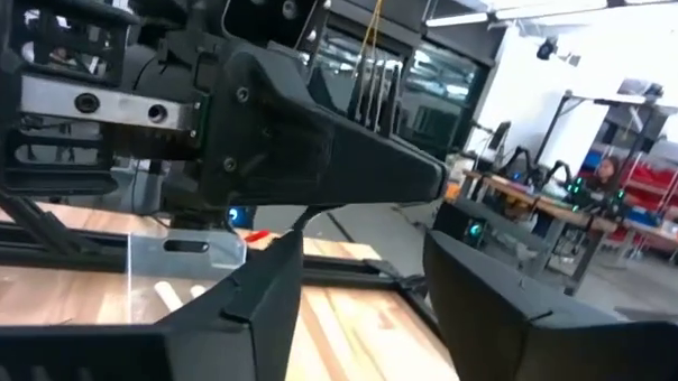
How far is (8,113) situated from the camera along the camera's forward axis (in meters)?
0.093

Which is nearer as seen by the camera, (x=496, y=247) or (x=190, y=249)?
(x=190, y=249)

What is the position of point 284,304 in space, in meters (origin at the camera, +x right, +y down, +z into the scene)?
(-0.012, 0.026, 0.082)

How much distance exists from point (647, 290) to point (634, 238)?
132.0 centimetres

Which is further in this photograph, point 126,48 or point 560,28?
point 560,28

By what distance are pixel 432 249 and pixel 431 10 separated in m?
5.256

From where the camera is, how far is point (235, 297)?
0.067 m

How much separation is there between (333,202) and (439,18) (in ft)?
17.144

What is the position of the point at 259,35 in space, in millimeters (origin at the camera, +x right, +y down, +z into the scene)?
(-37, -72, 168)

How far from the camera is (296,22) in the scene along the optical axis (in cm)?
17.6

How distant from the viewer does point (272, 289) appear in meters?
0.072

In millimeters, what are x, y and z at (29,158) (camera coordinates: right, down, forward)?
(-90, -9, 104)

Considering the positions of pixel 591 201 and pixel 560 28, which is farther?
pixel 560 28

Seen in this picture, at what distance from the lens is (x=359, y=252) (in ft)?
2.544

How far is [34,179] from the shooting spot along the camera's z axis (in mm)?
105

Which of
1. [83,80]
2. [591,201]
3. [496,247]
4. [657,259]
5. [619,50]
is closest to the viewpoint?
[83,80]

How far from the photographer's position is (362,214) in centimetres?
405.1

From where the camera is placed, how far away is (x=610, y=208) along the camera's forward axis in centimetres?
305.1

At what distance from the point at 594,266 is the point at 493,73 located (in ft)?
9.416

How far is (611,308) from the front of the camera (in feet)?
10.959

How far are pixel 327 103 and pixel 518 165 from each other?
3.964 meters

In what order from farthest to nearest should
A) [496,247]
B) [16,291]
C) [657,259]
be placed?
[657,259], [496,247], [16,291]

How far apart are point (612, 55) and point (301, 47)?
5.743 meters
